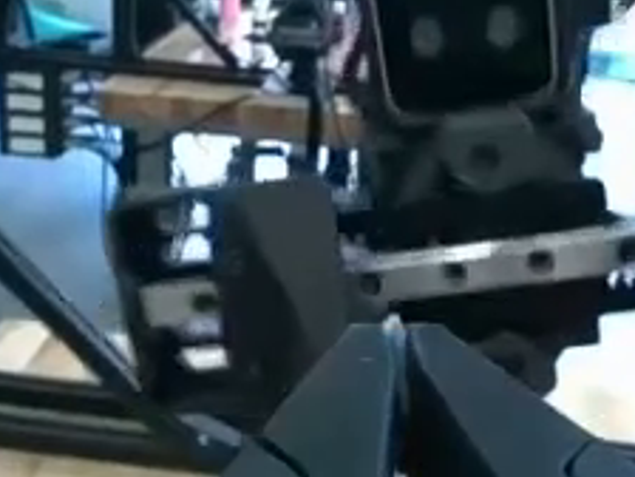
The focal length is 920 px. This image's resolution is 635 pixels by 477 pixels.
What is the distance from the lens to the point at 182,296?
22.7 cm

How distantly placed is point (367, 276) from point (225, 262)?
0.033m

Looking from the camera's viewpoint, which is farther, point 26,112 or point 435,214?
point 26,112

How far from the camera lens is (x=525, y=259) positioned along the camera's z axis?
21.3 cm

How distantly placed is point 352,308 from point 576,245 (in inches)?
2.12

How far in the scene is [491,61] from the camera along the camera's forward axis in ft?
0.734

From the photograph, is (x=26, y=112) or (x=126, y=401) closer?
(x=126, y=401)

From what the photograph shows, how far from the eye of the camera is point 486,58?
8.80 inches

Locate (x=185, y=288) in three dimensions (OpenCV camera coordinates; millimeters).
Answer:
(-32, 12, 227)

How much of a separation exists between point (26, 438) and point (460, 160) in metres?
0.562

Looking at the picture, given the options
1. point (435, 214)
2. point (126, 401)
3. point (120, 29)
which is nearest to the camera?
point (435, 214)

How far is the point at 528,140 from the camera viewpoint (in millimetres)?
222

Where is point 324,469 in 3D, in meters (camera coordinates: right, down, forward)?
(0.001, 0.018, 0.071)

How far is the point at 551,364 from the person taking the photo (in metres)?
0.232

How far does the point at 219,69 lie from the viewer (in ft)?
5.820

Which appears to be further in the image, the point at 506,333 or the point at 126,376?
the point at 126,376

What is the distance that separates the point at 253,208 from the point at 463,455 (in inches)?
5.18

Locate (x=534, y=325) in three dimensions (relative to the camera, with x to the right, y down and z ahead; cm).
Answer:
(5.3, 2.1, 22.6)

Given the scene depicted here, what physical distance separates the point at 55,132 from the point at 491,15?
1676 mm

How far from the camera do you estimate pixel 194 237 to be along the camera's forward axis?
230mm

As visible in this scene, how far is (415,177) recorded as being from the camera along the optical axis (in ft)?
0.741

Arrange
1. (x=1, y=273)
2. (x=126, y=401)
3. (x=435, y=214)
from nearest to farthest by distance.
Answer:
(x=435, y=214) → (x=1, y=273) → (x=126, y=401)

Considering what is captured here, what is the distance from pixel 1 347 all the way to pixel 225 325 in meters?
0.640
